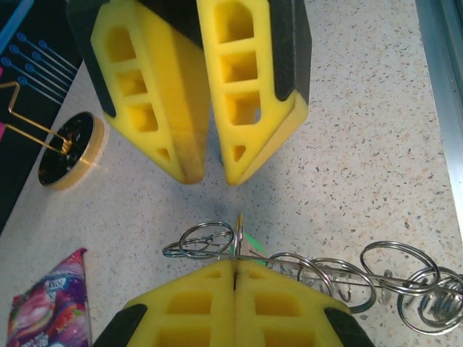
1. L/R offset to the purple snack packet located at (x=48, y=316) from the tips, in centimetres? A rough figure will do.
left 22 cm
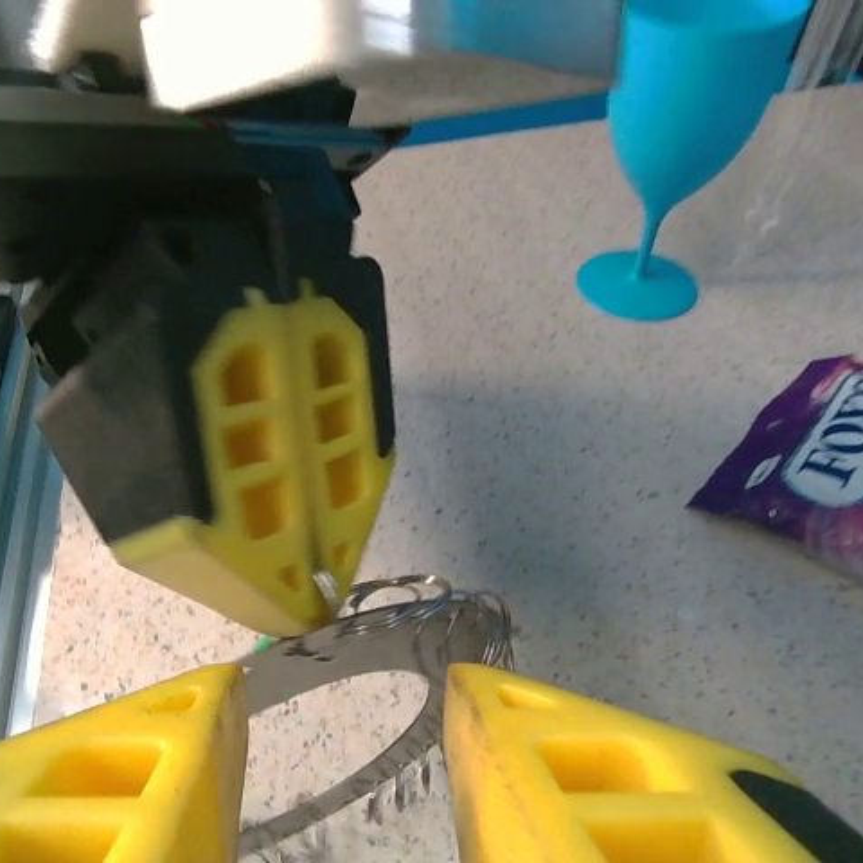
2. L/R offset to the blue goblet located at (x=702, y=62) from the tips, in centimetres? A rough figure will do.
right 16 cm
